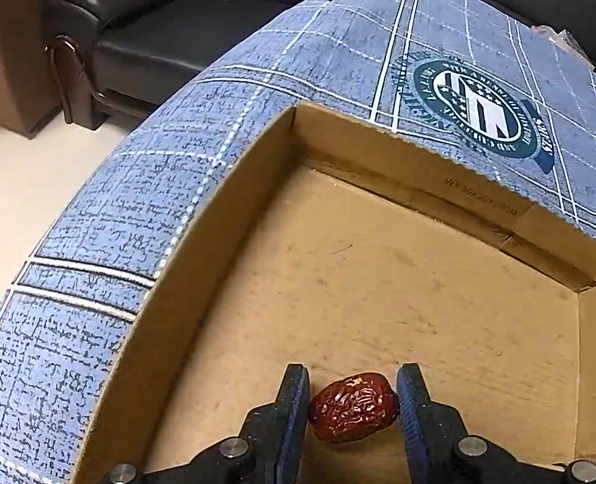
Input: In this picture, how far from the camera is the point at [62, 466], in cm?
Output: 9.8 cm
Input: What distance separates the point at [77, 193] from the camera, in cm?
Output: 16.8 cm
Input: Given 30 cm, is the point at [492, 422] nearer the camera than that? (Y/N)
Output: Y
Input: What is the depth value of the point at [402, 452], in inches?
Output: 4.9 in
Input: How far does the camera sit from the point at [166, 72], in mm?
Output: 865 mm
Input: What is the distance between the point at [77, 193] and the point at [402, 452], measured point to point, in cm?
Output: 19.1 cm
